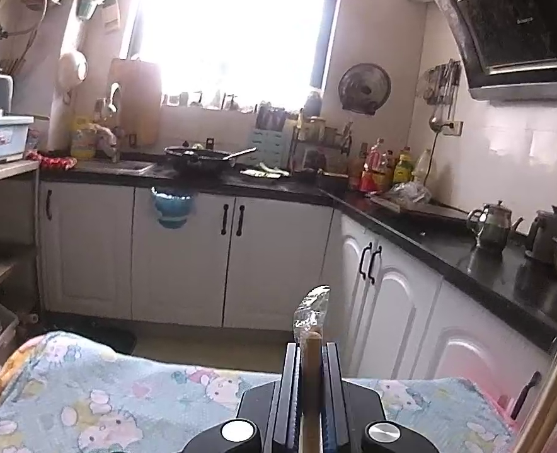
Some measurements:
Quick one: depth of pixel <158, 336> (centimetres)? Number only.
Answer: 160.6
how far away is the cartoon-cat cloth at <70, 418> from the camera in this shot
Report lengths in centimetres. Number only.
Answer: 40.1
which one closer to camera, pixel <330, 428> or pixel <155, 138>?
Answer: pixel <330, 428>
